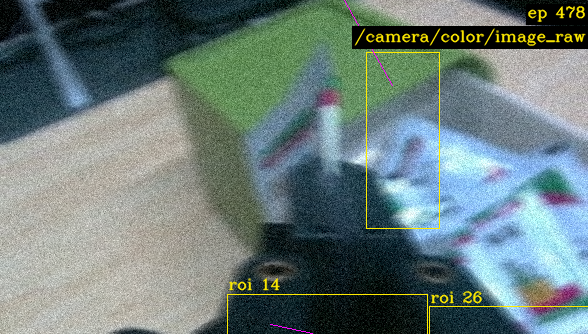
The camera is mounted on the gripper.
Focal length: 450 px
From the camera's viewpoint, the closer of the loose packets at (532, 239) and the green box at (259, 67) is the loose packets.
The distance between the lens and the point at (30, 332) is 11.5 inches.
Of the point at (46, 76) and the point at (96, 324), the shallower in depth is the point at (96, 324).
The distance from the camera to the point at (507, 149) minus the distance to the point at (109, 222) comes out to -3.8 inches.
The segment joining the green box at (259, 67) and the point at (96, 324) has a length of 7.9 inches.
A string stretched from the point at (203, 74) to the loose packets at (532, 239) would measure 8.0 inches.
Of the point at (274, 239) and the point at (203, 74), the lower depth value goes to the point at (274, 239).
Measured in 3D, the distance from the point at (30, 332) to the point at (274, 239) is 11.0 inches.
